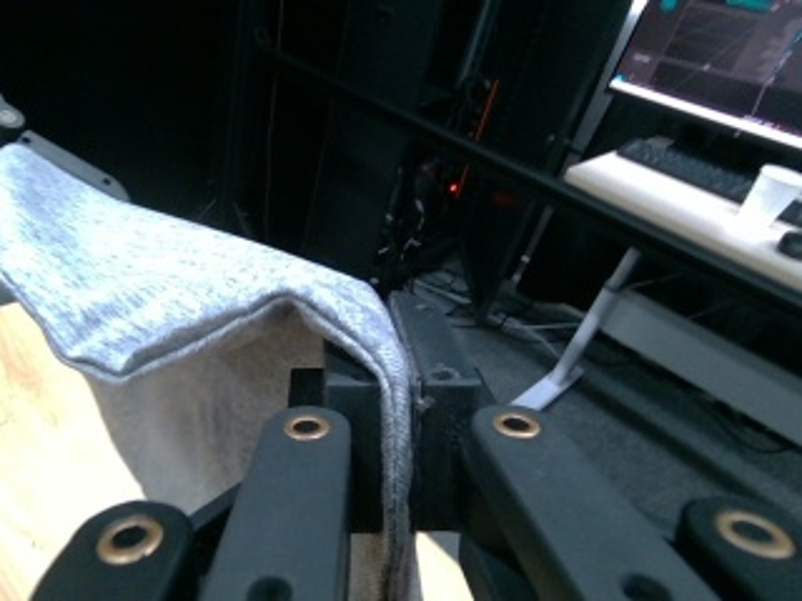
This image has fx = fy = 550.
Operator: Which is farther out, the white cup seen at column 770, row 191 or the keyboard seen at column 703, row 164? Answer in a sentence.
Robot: Of the white cup seen at column 770, row 191 and the keyboard seen at column 703, row 164, the camera is farther from the keyboard.
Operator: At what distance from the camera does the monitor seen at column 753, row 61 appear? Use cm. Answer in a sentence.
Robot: The camera is separated from the monitor seen at column 753, row 61 by 109.7cm.
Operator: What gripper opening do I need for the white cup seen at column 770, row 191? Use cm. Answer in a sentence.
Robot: For the white cup seen at column 770, row 191, the width is 7.9cm.
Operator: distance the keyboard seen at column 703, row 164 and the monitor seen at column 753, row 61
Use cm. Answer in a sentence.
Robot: The vector from the keyboard seen at column 703, row 164 to the monitor seen at column 753, row 61 has a length of 21.0cm.
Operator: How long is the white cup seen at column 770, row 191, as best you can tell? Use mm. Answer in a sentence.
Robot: The estimate for the length of the white cup seen at column 770, row 191 is 120mm.
